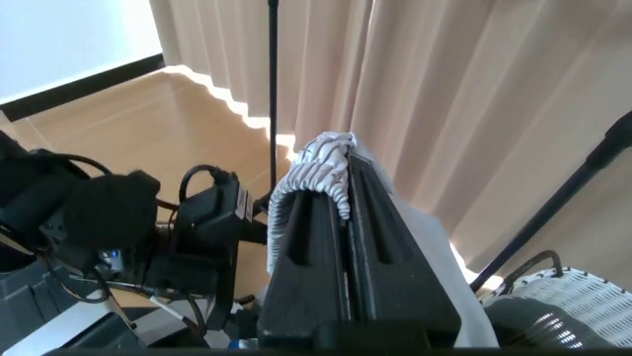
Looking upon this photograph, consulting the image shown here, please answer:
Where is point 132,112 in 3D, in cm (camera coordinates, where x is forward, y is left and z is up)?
(154.7, 88.0, 32.1)

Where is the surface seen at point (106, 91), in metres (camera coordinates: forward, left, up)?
(1.648, 1.078, 0.450)

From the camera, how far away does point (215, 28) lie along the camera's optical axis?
4.026 feet

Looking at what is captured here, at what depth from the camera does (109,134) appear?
1.446 m

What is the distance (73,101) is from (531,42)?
191.3cm

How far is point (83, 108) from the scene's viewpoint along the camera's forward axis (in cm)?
156.6

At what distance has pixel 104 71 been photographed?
1687 millimetres

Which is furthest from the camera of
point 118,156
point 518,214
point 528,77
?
point 118,156

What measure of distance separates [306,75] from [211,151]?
587mm

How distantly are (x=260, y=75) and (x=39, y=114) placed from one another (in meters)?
1.193

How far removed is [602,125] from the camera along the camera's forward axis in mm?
660

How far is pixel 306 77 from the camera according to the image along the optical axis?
1041mm

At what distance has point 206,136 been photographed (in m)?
1.442

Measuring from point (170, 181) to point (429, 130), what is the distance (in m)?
0.985

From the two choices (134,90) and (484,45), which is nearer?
(484,45)

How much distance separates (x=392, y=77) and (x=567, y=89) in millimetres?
393

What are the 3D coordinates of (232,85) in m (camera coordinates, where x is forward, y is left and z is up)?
(1.363, 0.347, 0.394)

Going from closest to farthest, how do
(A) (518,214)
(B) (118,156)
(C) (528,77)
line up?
1. (C) (528,77)
2. (A) (518,214)
3. (B) (118,156)

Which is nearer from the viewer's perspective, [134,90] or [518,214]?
[518,214]

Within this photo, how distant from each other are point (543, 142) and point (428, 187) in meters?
0.359

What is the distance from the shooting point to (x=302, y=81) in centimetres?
108.0

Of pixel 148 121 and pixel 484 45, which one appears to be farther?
pixel 148 121

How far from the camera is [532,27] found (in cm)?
63.1
